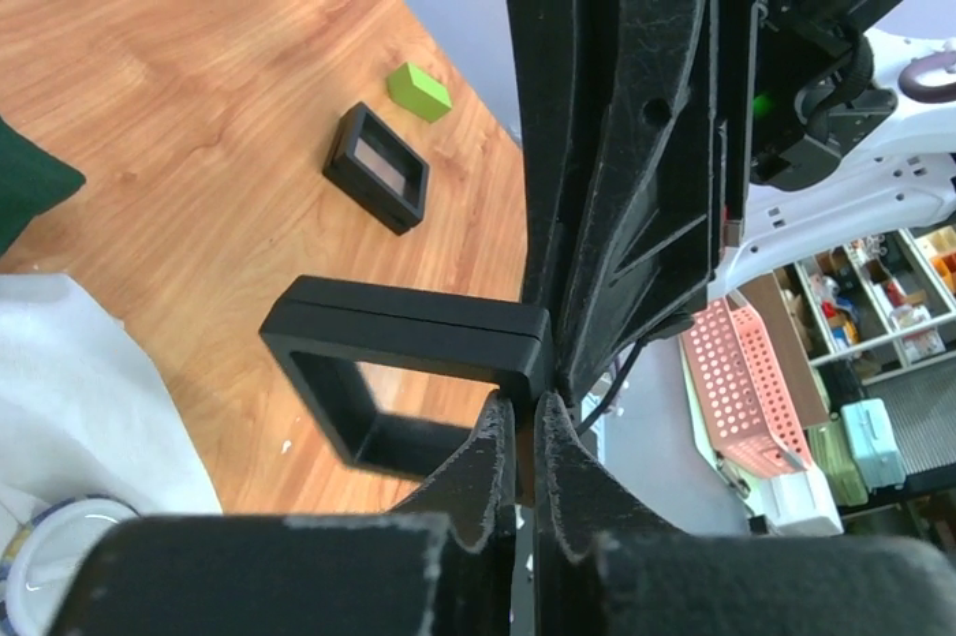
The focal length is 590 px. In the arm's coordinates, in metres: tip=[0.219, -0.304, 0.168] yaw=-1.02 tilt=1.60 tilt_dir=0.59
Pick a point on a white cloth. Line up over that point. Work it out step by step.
White cloth: at (66, 396)
Where the gripper would land: (206, 552)
Error right in the image ≈ -0.070 m
Error up in the image ≈ 0.021 m
Image right, in the arm's axes = (cos(yaw), sin(yaw)) = (cos(-1.02), sin(-1.02)) = (0.523, -0.852)
Image up, in the arm's axes = (-sin(yaw), cos(yaw)) = (0.852, 0.523)
Move = error right × image right + error up × image up = -0.070 × (0.523, -0.852) + 0.021 × (0.852, 0.523) = (-0.019, 0.071) m
Target = tip + move = (0.219, -0.304) + (-0.019, 0.071) = (0.200, -0.233) m
Length of the move = √((-0.019)² + 0.071²) = 0.073 m
Lined up before moving (within 0.02 m)? 0.073 ≥ 0.02, so no
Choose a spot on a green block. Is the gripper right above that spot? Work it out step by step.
Green block: at (418, 92)
Where the gripper would land: (206, 552)
Error right in the image ≈ 0.024 m
Error up in the image ≈ 0.385 m
Image right, in the arm's axes = (cos(yaw), sin(yaw)) = (cos(-1.02), sin(-1.02)) = (0.523, -0.852)
Image up, in the arm's axes = (-sin(yaw), cos(yaw)) = (0.852, 0.523)
Move = error right × image right + error up × image up = 0.024 × (0.523, -0.852) + 0.385 × (0.852, 0.523) = (0.341, 0.181) m
Target = tip + move = (0.219, -0.304) + (0.341, 0.181) = (0.560, -0.123) m
Length of the move = √(0.341² + 0.181²) = 0.386 m
Lined up (within 0.02 m)? 0.386 ≥ 0.02, so no
